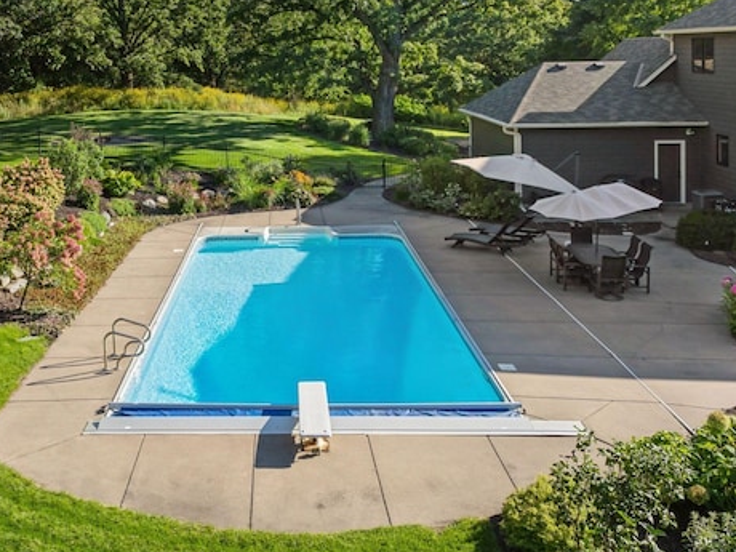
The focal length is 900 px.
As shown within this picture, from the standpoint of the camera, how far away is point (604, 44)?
135 feet

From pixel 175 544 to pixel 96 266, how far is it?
37.4 ft

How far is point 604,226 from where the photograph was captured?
22.3 m

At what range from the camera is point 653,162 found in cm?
2591

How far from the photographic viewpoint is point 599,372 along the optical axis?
1265cm

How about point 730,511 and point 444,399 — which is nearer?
point 730,511

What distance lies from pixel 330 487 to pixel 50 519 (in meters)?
2.74

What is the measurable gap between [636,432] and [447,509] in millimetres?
3035

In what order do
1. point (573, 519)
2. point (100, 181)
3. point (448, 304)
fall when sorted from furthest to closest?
1. point (100, 181)
2. point (448, 304)
3. point (573, 519)

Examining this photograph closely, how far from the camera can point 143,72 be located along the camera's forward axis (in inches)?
1854

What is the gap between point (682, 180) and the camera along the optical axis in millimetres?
25985

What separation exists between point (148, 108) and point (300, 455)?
36676 millimetres

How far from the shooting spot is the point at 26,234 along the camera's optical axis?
46.9 ft

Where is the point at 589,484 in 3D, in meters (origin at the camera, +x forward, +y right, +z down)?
(7.63, 1.86, 1.75)

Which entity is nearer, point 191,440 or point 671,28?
point 191,440

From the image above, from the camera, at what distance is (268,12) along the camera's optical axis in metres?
38.8

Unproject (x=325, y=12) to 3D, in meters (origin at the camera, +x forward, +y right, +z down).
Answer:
(37.56, -1.79, -11.08)

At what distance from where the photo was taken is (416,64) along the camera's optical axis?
130ft

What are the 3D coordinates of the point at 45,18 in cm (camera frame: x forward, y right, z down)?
(4422, -1620, -1296)

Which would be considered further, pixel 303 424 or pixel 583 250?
pixel 583 250

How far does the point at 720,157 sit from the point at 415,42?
57.7ft

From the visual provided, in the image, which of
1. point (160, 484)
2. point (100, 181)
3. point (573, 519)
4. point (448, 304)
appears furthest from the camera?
point (100, 181)

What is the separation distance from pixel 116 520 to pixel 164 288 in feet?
29.5
